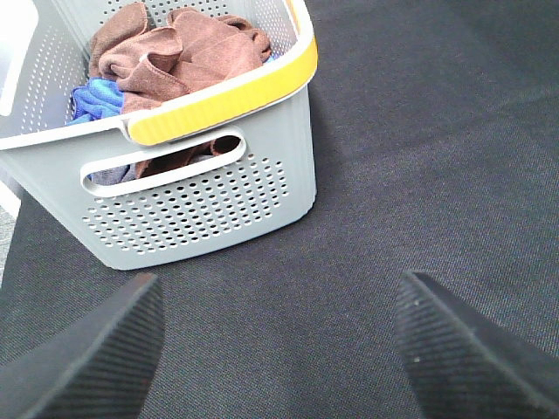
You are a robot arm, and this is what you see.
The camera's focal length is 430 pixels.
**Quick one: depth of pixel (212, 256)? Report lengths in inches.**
Around 17.0 in

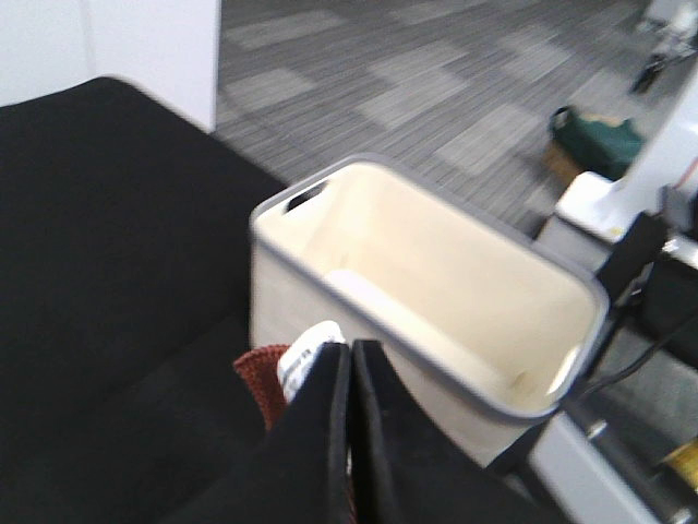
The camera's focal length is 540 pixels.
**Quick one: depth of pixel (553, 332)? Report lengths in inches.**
Around 26.1 in

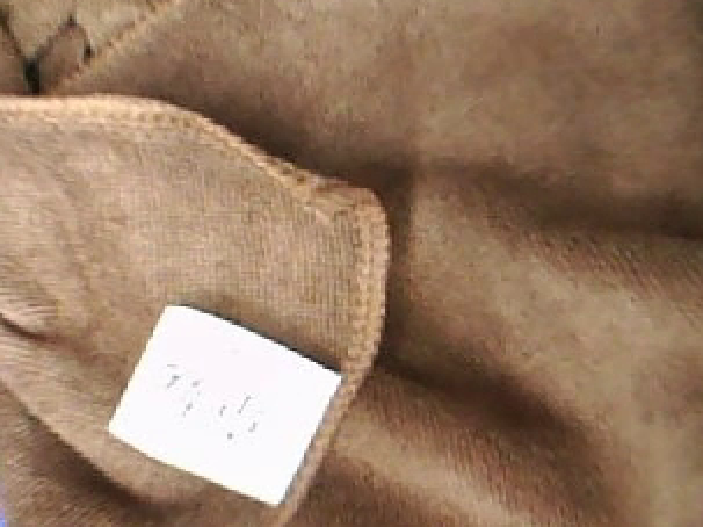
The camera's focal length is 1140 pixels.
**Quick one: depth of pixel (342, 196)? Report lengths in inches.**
Around 7.7 in

